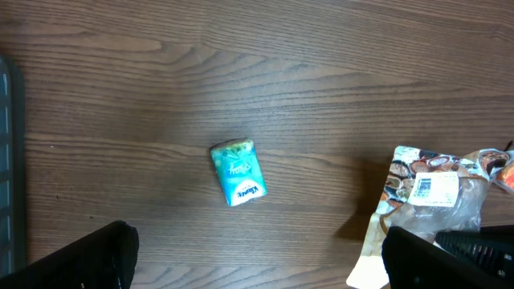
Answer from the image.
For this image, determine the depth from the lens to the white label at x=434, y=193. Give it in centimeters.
Approx. 26.7 cm

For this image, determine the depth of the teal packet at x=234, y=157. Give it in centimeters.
Approx. 31.0 cm

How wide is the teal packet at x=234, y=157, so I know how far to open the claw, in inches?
Approx. 2.0 in

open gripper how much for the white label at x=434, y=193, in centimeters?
Approx. 4.6 cm

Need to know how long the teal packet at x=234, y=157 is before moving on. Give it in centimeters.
Approx. 7.7 cm

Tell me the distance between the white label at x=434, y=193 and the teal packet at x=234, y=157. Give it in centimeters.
Approx. 21.7 cm

